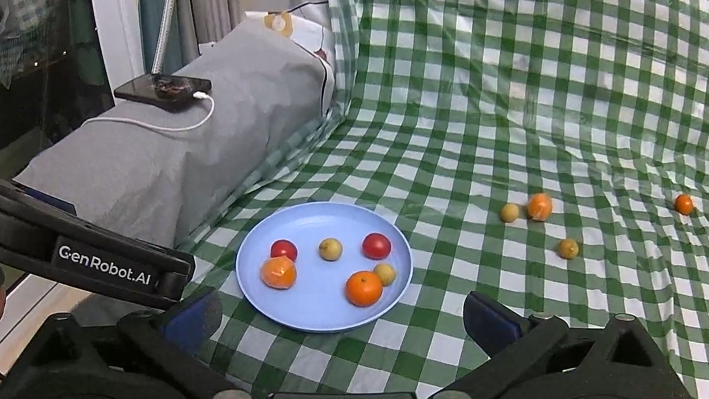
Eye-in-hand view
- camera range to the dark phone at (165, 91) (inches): 17.5
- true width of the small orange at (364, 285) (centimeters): 3.8
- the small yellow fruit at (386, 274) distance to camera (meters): 0.398
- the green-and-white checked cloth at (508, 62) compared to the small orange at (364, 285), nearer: small orange
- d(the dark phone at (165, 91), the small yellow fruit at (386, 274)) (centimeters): 36.9
